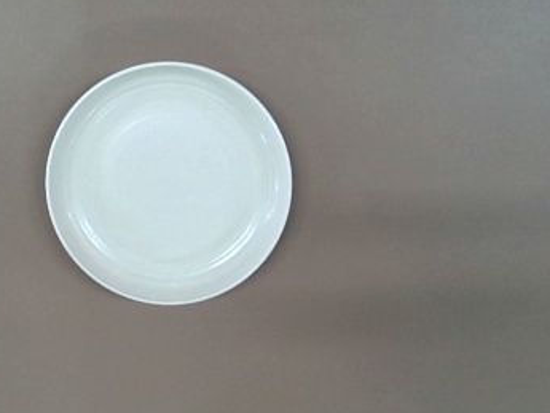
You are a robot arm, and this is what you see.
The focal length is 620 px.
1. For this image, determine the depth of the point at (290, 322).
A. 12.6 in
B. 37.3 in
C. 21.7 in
C
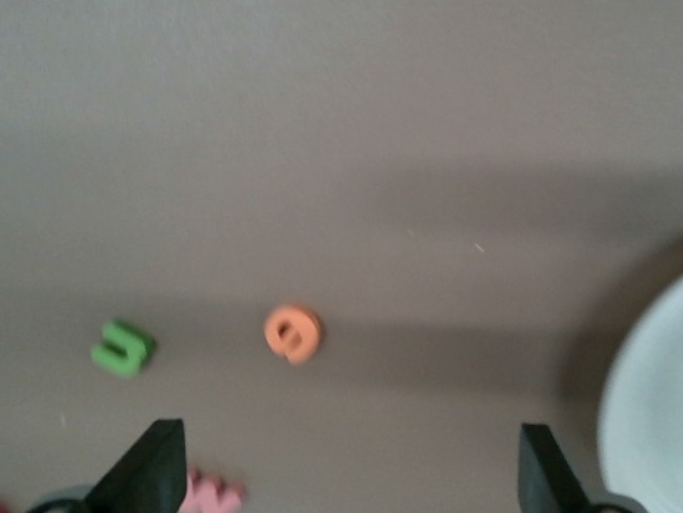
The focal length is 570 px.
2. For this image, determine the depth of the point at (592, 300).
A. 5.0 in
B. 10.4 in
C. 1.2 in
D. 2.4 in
B
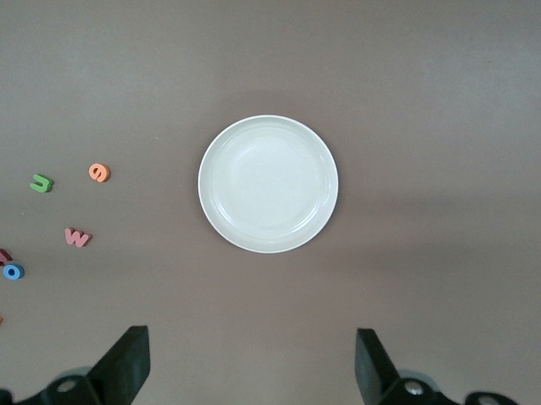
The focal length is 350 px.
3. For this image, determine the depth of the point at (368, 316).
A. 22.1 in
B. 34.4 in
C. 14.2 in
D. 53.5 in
A
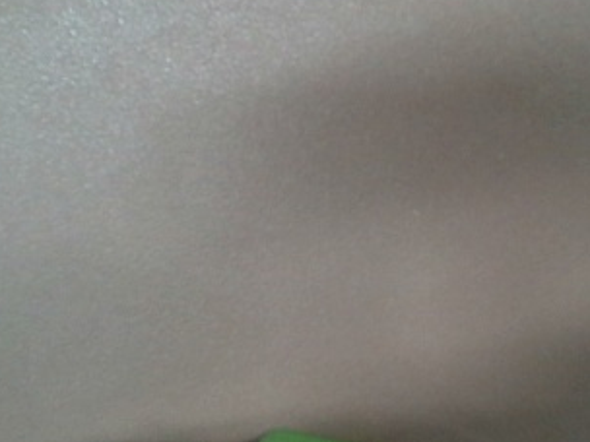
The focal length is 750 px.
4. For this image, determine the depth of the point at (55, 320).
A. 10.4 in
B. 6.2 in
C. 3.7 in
B
